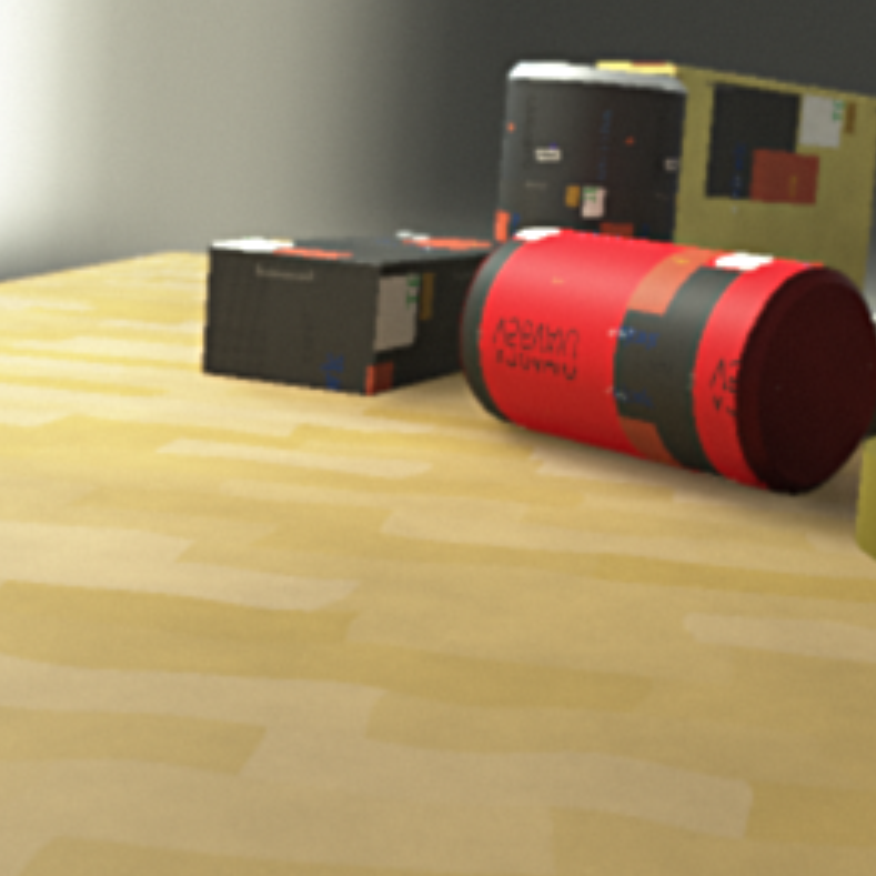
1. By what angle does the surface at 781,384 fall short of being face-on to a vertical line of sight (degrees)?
90 degrees.
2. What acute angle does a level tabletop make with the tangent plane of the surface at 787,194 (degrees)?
90 degrees.
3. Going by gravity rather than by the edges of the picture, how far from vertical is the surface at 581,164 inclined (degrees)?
0 degrees.
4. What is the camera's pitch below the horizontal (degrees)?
10 degrees.
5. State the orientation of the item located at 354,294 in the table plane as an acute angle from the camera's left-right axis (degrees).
67 degrees.
